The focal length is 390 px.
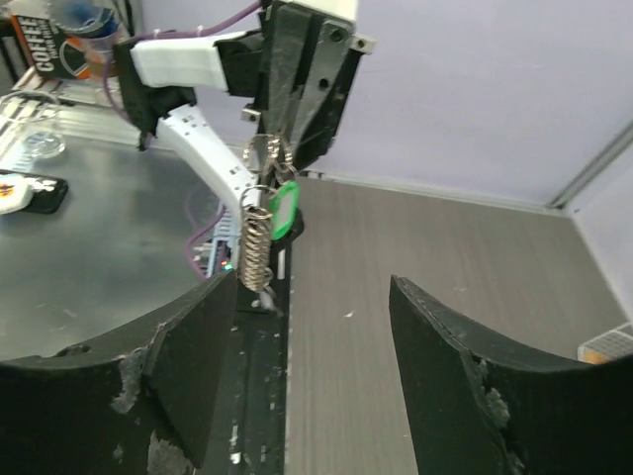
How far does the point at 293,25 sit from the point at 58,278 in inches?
21.03

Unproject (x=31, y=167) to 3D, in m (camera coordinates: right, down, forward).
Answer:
(-0.516, -0.125, 0.690)

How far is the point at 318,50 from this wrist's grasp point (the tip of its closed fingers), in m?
0.18

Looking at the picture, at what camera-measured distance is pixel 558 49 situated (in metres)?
0.70

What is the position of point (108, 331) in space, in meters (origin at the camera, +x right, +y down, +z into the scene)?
(-0.299, 0.134, 0.547)

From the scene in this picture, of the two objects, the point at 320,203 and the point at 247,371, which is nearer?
the point at 247,371

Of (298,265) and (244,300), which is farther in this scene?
(298,265)

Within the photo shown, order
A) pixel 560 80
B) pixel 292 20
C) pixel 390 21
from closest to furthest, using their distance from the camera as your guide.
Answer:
pixel 292 20, pixel 390 21, pixel 560 80

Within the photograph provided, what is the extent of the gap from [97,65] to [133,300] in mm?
519

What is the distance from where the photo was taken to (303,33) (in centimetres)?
25.9

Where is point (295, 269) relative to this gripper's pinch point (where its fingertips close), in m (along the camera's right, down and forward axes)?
(-0.037, 0.040, 0.536)

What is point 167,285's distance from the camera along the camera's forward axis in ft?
2.00

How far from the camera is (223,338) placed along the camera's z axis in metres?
0.14

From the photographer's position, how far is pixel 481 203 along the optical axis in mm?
909

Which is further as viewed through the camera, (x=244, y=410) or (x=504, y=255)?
(x=504, y=255)

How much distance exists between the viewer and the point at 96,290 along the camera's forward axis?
1.905 feet

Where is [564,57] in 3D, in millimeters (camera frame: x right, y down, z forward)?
(459, -334, 713)

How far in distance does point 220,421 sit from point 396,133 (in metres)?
0.65

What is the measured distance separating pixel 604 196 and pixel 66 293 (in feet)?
3.64

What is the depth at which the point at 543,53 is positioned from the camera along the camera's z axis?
706 mm

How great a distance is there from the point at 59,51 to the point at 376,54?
0.65m

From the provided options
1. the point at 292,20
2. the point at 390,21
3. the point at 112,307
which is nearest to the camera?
the point at 292,20

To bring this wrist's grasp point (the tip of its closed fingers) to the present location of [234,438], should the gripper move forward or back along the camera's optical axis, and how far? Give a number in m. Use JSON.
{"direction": "forward", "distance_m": 0.353}

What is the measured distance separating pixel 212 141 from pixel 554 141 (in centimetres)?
75.4

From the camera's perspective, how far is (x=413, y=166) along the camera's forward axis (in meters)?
0.92

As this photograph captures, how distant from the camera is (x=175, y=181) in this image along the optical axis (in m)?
0.75

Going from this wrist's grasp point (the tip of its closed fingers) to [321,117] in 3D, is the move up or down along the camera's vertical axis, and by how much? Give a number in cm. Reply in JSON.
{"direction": "up", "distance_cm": 11.0}
